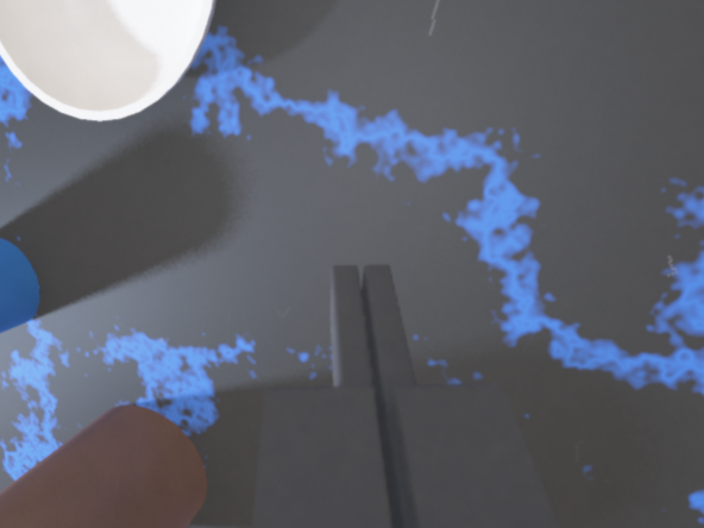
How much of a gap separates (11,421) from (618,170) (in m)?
0.315

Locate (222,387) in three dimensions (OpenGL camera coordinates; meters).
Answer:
(-0.059, -0.056, -0.193)

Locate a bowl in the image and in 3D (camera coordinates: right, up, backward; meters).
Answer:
(98, 32), at (-0.098, 0.090, -0.158)

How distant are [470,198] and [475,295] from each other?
0.035m

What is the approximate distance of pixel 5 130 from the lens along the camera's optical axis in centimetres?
18.4

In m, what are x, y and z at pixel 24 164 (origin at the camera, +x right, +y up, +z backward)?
(-0.151, 0.046, -0.187)

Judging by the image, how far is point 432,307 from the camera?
0.528ft

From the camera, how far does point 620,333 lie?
0.488 ft

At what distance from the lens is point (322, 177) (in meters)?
0.157

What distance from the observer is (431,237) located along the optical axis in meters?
0.154

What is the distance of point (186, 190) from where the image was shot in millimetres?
171

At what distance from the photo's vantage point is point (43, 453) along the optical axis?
234mm

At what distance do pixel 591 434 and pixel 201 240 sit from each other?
0.164 metres

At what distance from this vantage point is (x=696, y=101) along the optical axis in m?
0.128

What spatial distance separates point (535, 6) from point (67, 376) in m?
0.257
